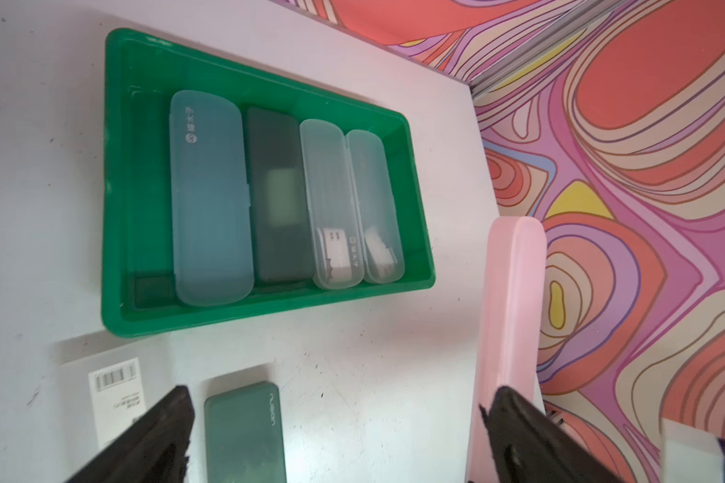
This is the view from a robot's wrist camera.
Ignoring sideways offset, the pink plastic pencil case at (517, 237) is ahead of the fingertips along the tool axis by 0.113 m.
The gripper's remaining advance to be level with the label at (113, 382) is 0.102 m.
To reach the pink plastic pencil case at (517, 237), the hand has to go right.
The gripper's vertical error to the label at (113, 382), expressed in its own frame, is 0.120 m down.
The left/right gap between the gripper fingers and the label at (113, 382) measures 0.176 m left.
